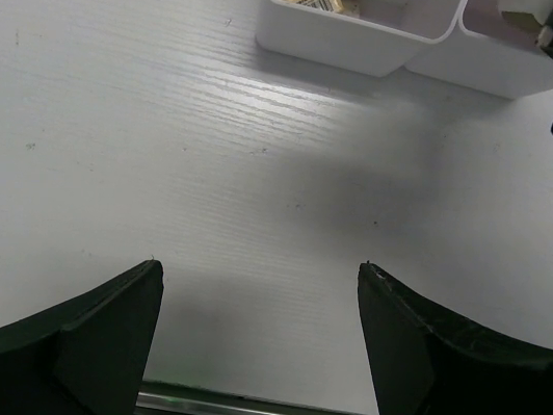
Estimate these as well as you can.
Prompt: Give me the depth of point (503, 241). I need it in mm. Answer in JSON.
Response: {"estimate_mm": 287}

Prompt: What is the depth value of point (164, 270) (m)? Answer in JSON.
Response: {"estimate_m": 0.262}

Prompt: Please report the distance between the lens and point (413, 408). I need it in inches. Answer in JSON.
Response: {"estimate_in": 3.5}

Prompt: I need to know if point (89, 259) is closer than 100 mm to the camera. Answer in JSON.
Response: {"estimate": false}

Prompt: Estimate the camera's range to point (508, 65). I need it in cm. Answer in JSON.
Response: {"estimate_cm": 22.7}

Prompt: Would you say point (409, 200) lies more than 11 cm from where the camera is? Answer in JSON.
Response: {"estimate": true}

